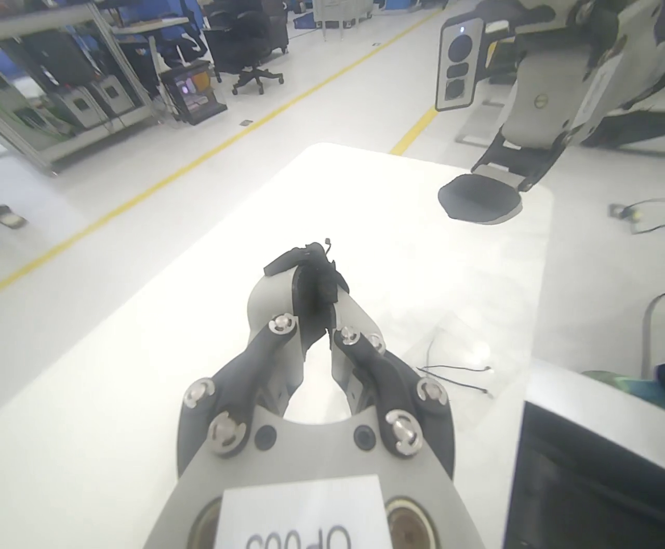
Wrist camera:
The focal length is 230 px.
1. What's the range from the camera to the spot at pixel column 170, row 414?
0.31 metres
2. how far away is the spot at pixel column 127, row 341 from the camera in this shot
0.37 metres
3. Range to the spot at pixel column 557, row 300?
1.00 metres
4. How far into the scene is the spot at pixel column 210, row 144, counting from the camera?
2.22 metres
